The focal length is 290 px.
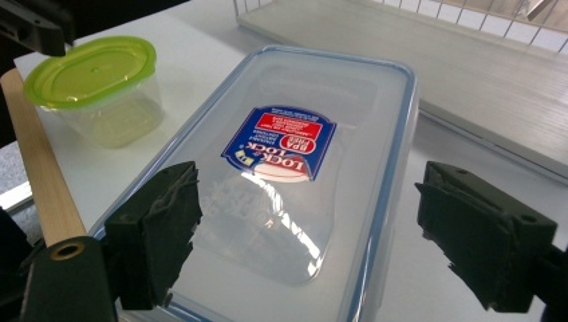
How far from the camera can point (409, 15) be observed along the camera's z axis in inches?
14.13

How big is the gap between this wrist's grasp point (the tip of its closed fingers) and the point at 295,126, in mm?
59

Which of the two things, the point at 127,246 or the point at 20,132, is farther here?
the point at 20,132

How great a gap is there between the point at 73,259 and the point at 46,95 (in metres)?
0.215

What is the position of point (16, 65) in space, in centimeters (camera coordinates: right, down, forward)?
(-34.7, -12.4, 37.7)

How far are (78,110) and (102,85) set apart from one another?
2.7 centimetres

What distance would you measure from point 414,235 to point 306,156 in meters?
0.099

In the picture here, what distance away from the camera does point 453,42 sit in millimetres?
312

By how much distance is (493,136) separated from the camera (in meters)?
0.224

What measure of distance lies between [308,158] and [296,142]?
12 mm

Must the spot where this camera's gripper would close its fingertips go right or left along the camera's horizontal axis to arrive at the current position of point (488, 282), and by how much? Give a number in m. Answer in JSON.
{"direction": "right", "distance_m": 0.041}

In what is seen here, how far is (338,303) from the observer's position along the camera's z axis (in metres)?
0.170

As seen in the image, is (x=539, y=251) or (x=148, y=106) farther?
(x=148, y=106)

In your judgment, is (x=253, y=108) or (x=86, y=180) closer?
(x=253, y=108)

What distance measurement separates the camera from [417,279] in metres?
0.175

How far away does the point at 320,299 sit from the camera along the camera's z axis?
0.172m

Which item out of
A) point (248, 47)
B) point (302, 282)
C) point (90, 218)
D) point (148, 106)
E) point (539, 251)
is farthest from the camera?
point (248, 47)

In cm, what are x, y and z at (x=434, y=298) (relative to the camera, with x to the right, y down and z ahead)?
(8.7, 8.0, 16.7)

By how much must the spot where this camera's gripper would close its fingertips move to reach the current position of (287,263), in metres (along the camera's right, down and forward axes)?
(-0.006, 0.058, 0.071)

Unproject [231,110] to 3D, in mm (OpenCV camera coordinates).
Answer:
(-33, -31, 181)

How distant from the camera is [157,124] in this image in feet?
0.928

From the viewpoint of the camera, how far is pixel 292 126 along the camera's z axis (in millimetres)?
166

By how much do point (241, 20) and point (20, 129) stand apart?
0.920 feet

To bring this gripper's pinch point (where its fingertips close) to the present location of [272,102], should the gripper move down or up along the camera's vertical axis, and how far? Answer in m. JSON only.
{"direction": "up", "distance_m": 0.043}

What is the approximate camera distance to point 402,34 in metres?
0.331

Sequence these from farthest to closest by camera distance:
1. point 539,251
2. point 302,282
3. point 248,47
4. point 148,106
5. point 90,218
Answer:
point 248,47, point 148,106, point 90,218, point 302,282, point 539,251

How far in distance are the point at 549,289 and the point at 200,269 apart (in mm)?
174
